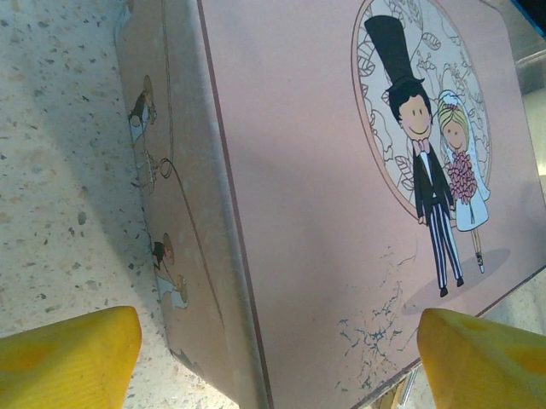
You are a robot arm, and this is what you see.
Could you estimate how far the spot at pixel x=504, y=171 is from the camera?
19.3 centimeters
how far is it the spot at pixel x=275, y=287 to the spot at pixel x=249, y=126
4.6 centimeters
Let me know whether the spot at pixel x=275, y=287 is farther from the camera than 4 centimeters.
yes
